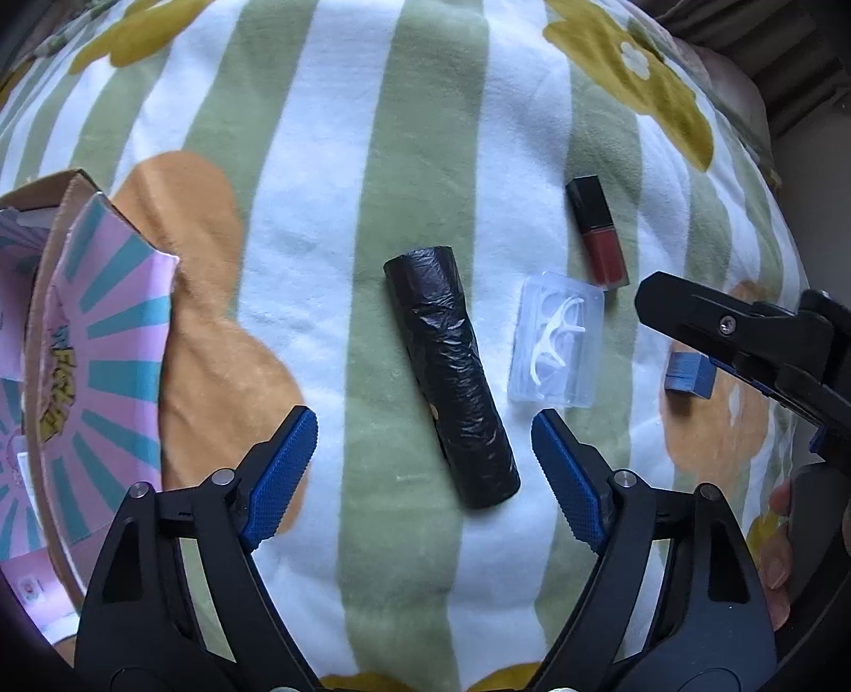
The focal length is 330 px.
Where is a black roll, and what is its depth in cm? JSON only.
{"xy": [424, 282], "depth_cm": 17.3}
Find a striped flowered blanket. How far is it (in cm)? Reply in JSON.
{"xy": [291, 145], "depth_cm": 17.6}
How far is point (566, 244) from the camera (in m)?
0.210
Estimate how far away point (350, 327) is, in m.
0.181
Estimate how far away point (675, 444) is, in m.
0.221
